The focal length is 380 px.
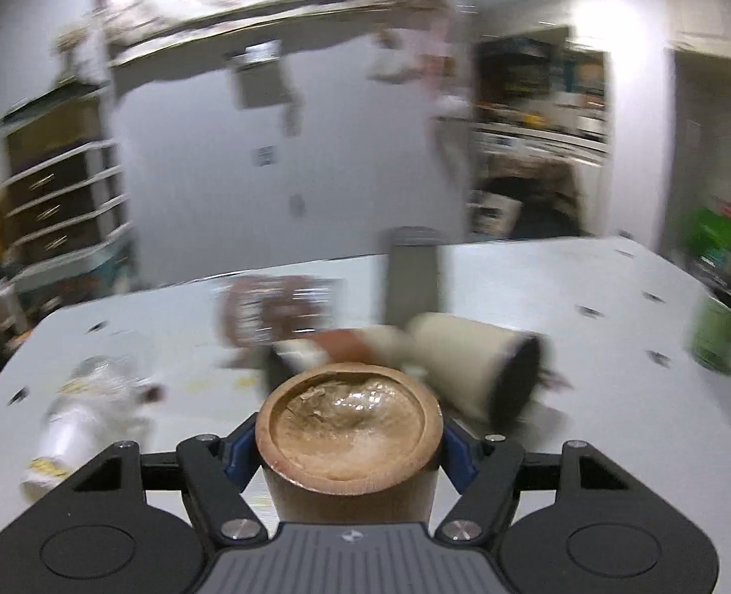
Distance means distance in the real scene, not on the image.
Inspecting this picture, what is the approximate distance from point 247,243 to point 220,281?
0.644 meters

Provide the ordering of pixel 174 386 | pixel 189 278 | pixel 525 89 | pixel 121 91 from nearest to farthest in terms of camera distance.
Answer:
pixel 174 386, pixel 121 91, pixel 189 278, pixel 525 89

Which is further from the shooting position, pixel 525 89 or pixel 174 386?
pixel 525 89

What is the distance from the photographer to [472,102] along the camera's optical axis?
3.594 ft

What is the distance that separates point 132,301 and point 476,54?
11.218 feet

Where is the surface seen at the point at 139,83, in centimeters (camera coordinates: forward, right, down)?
(84.2, -66.4, -66.7)

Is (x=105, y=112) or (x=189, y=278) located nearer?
(x=105, y=112)

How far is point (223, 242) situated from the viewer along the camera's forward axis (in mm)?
1139

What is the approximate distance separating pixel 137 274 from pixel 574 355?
1.211 m

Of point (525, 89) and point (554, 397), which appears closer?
point (554, 397)

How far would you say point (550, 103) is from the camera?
8.320 feet

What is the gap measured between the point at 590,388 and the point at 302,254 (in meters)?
1.029

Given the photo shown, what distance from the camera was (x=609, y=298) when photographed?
1.519 ft

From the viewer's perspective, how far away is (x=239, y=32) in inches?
33.25

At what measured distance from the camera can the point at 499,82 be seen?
117.68 inches

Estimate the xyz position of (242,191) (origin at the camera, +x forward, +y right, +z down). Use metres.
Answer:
(1.087, -0.375, -0.333)

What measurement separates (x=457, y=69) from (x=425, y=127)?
0.237 metres

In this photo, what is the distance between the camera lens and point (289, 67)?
94.1cm

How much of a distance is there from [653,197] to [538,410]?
1786mm

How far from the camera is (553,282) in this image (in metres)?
0.507

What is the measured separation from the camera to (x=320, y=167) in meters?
1.109

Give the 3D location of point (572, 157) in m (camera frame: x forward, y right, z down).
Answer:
(1.962, 1.281, -0.890)

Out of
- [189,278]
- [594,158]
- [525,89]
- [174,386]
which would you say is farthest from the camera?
[525,89]
